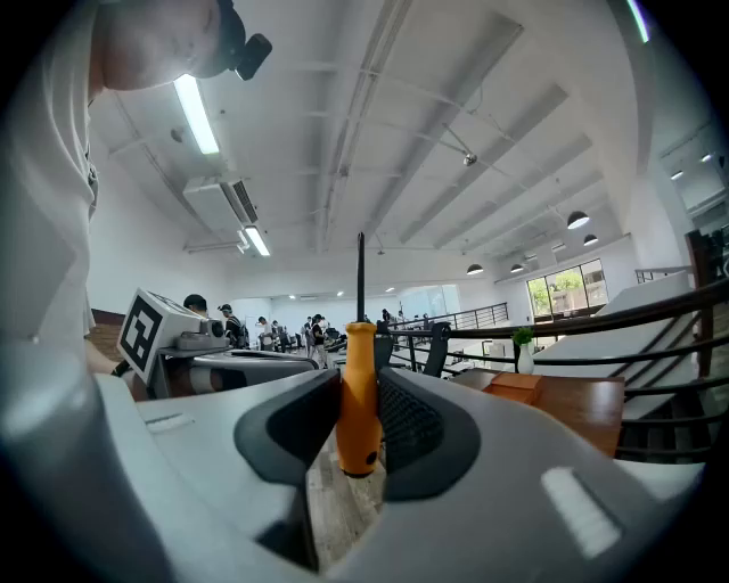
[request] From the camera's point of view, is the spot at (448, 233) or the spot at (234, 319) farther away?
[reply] The spot at (448, 233).
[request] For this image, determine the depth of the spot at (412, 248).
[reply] 5.72 m.
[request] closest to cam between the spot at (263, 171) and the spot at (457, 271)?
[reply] The spot at (263, 171).
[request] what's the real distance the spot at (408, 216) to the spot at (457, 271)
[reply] 3.20 m.
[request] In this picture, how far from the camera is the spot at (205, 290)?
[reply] 3.57 m.
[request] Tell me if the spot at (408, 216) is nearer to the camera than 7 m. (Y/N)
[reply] Y.
